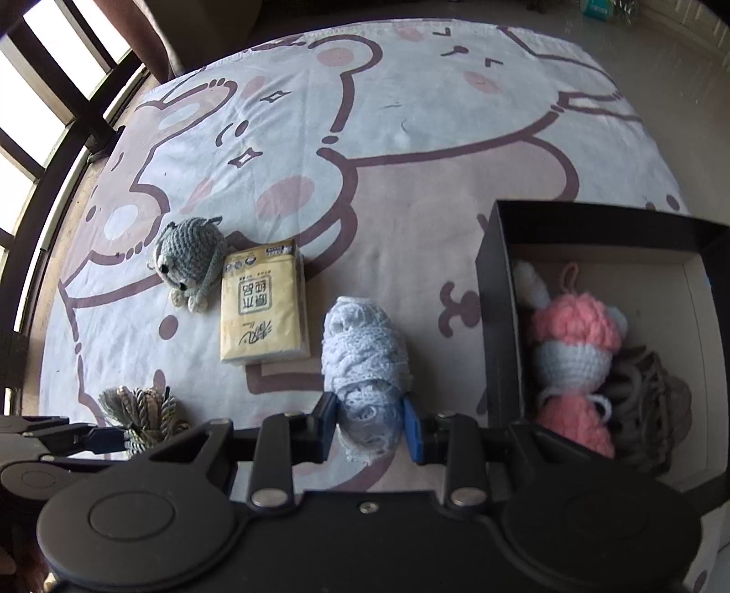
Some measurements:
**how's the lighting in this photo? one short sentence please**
it's a bit dim on the table, with bright light coming in at the upper left.

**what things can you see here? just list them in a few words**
crocheted toys, tissue pack, pale blue knitted bundle, black box, patterned cloth, gripper

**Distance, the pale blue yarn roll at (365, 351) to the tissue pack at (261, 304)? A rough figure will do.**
0.08 metres

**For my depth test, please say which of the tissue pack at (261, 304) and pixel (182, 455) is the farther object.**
The tissue pack at (261, 304)

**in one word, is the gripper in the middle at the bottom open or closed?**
open

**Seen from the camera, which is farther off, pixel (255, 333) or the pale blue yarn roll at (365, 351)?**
Pixel (255, 333)

